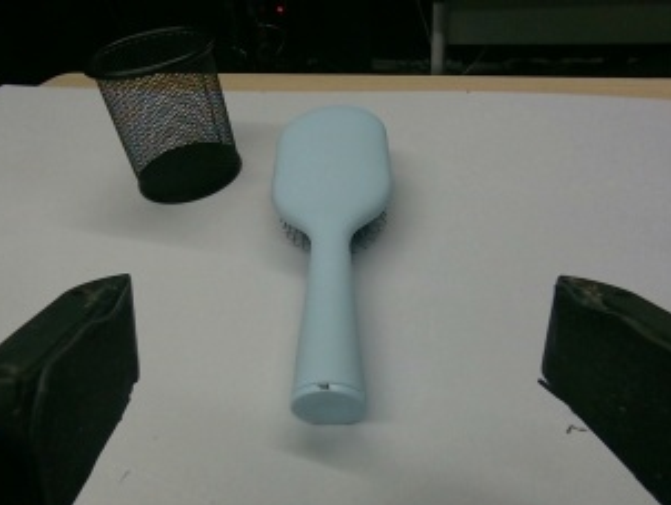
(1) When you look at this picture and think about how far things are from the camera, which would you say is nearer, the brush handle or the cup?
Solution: brush handle
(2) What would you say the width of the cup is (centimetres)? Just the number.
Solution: 7.3
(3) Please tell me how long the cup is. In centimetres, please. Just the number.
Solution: 12.6
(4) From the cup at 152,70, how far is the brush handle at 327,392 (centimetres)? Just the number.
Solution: 22.1
